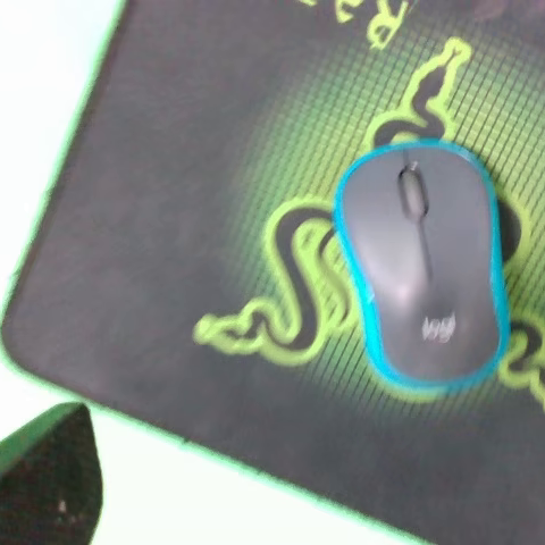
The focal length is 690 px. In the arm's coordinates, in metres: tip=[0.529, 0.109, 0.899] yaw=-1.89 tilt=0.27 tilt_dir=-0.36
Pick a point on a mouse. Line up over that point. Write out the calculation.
Mouse: pixel (426, 267)
Where the gripper would land: (357, 311)
Offset right in the image: about 0.024 m
Offset up in the image: about 0.016 m
Image right, in the arm's axes = (cos(yaw), sin(yaw)) = (cos(-1.89), sin(-1.89)) = (-0.314, -0.949)
Image up, in the arm's axes = (-sin(yaw), cos(yaw)) = (0.949, -0.314)
Move = offset right * image right + offset up * image up = 0.024 * (-0.314, -0.949) + 0.016 * (0.949, -0.314) = (0.008, -0.028) m
Goal = tip + move = (0.529, 0.109) + (0.008, -0.028) = (0.537, 0.081) m
Length of the move = sqrt(0.008^2 + (-0.028)^2) = 0.029 m
Lined up before moving (within 0.02 m)? 0.029 >= 0.02, so no
